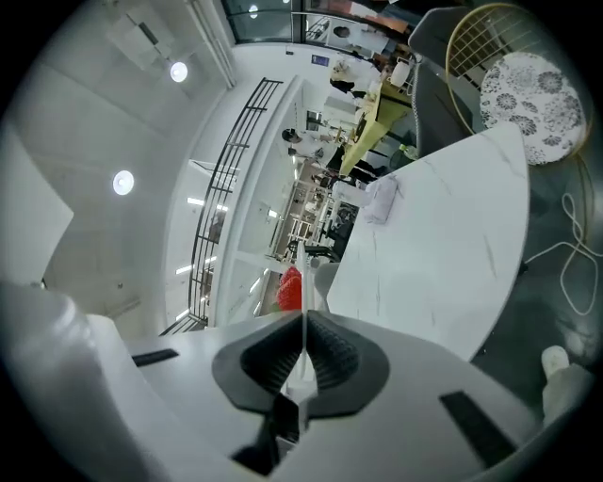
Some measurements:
true distance pixel (x=429, y=227) to pixel (x=402, y=220) (feet) = 0.4
pixel (x=206, y=202) observed depth (feet) = 11.5
real distance pixel (x=260, y=161) to pixel (x=244, y=214) (feet) = 4.6
pixel (x=206, y=202) / pixel (x=178, y=236) distance (feet) = 9.5
